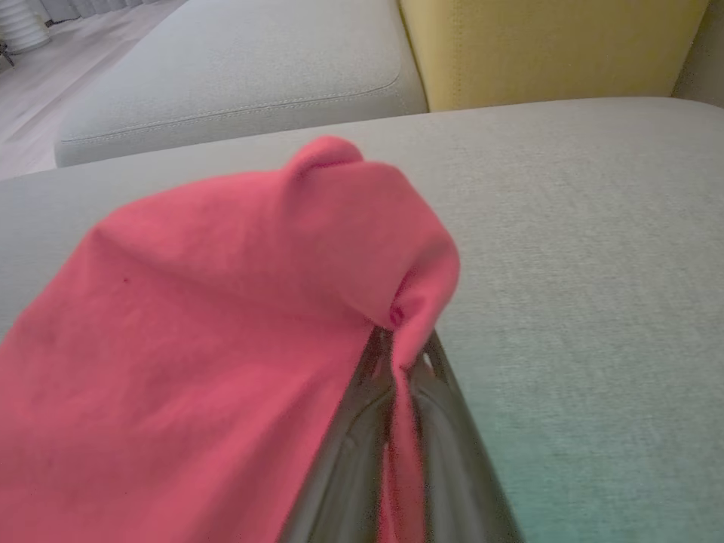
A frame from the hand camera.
Check whether the distance from the camera to the garment at pixel x=202, y=324 is below 16 centimeters.
[1] No
[2] Yes
[2] Yes
Order the surface at x=490, y=234 and the surface at x=32, y=38 by distance to the camera: which is closest?
[1] the surface at x=32, y=38
[2] the surface at x=490, y=234
[2] the surface at x=490, y=234
how far away is the surface at x=440, y=33 from the camera in this shot
[1] 45.5 centimeters
[2] 23.5 centimeters
[1] 45.5 centimeters
